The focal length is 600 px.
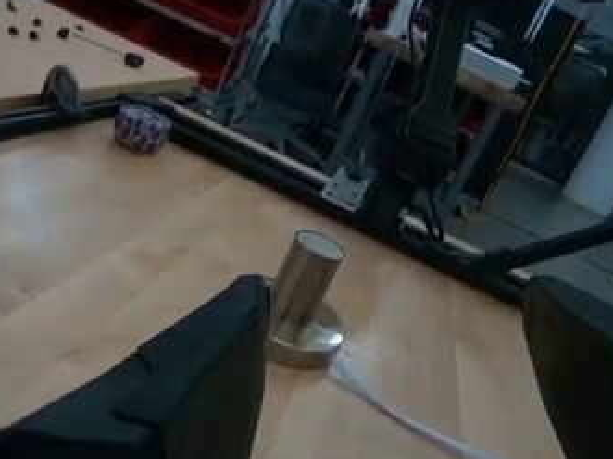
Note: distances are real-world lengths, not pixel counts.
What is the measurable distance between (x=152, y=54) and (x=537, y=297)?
1207mm

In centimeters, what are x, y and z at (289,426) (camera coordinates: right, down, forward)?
(-0.9, 11.9, 37.0)

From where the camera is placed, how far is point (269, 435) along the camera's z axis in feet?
1.168

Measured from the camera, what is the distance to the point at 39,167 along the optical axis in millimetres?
546

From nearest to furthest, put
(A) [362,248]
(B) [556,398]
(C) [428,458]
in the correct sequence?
(B) [556,398] < (C) [428,458] < (A) [362,248]

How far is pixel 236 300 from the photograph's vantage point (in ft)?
0.307

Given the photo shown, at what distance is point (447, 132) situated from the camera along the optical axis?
0.726 m

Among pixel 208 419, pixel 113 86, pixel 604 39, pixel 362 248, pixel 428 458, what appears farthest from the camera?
pixel 604 39

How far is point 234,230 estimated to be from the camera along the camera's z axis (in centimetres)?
60.7

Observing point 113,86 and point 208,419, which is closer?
point 208,419

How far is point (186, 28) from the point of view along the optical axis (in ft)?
10.371

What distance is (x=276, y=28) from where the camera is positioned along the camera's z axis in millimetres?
3553

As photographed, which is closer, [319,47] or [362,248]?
[362,248]

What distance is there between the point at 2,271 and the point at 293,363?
0.654 ft

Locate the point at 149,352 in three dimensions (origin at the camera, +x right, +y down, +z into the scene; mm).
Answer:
(-19, 15, 75)

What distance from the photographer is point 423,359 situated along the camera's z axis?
520 mm

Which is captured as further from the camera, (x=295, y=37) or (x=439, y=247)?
(x=295, y=37)

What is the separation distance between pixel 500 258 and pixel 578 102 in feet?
14.548

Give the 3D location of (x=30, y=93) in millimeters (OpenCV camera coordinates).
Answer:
(-316, -157, 698)

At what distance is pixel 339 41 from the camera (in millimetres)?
3453

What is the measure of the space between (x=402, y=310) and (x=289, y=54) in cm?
311.1

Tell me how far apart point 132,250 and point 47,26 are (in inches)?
28.86

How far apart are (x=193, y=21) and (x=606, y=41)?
332.6 centimetres
